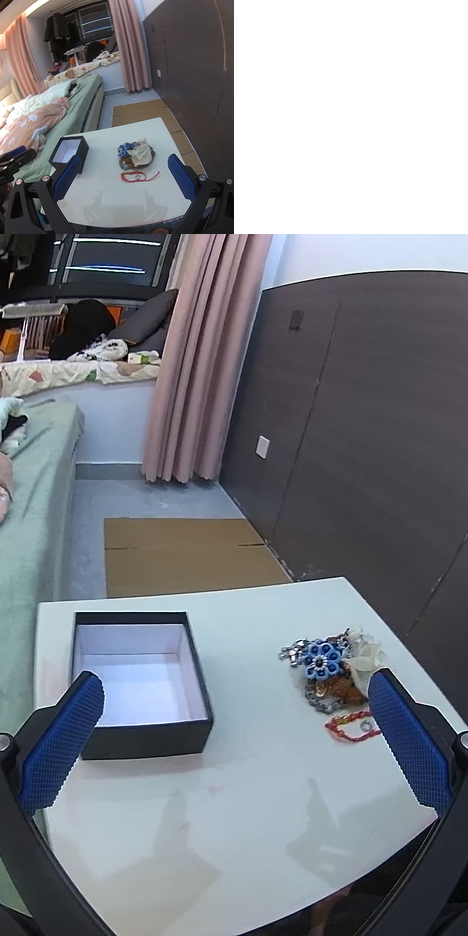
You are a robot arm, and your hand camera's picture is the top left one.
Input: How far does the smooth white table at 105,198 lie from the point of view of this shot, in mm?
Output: The camera is 225mm from the smooth white table at 105,198.
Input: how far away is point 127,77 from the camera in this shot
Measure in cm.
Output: 160.3cm from the camera.
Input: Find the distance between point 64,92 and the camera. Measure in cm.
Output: Roughly 89.5cm from the viewpoint.
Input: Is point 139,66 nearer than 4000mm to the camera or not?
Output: Yes
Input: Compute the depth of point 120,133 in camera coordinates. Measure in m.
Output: Depth: 0.414m.
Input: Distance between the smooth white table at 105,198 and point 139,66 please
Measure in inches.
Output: About 66.3in, straight-line.
